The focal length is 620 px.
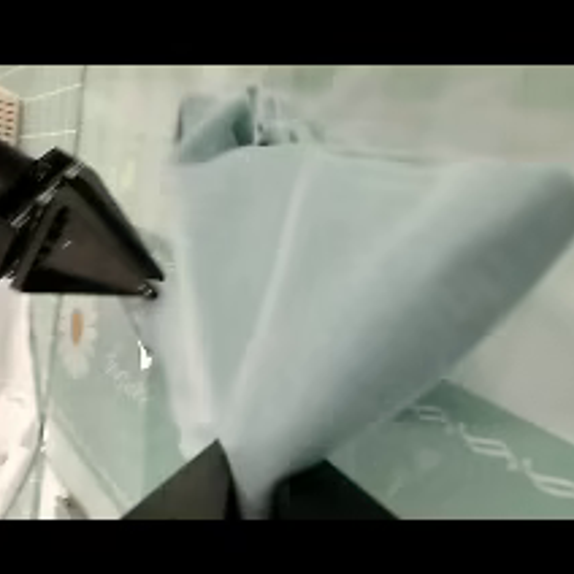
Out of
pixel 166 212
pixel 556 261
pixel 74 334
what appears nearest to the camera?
pixel 556 261

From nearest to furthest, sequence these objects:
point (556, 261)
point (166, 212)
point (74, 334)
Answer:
1. point (556, 261)
2. point (166, 212)
3. point (74, 334)

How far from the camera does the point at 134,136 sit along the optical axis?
0.57 metres

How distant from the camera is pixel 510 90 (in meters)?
0.27

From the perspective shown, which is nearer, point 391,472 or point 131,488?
point 391,472

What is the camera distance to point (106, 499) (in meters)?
0.63

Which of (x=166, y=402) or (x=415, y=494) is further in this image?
(x=166, y=402)

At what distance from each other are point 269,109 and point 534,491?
0.883 feet

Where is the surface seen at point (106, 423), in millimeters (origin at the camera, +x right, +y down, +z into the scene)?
(-186, 141, 626)

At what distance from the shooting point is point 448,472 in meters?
0.29

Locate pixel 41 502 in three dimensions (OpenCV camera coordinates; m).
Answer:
(-0.321, 0.282, 0.783)

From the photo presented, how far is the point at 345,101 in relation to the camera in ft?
1.13

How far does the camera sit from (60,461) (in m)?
0.75

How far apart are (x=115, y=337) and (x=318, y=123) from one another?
1.110 ft

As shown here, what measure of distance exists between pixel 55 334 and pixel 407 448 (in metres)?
0.57

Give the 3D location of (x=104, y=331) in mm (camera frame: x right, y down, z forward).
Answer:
(-188, 46, 629)

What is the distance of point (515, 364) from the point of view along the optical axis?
0.26m

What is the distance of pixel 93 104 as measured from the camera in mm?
654

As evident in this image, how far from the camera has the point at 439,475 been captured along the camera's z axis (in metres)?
0.29

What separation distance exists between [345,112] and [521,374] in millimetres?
170

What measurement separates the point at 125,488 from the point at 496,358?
1.426ft

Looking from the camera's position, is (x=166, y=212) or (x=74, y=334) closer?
(x=166, y=212)

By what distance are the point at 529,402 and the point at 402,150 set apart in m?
0.13
